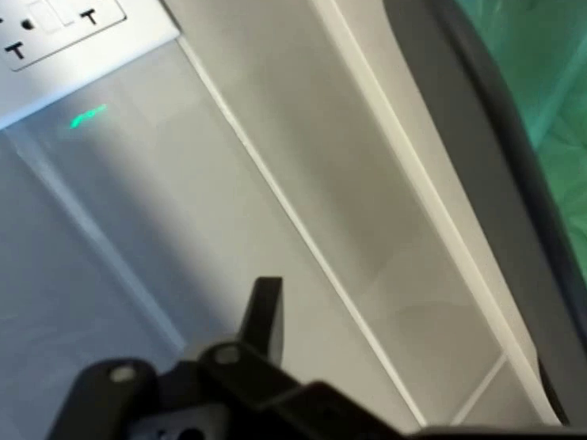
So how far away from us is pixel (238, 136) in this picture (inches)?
Roughly 14.0 in from the viewpoint.

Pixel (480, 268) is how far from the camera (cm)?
It's roughly 45.2 cm from the lens.

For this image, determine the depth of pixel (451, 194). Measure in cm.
Roughly 43.5 cm.

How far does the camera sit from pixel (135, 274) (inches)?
12.4 in from the camera.

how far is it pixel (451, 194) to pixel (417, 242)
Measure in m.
0.047 m or so.

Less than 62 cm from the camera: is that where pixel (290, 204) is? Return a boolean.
true

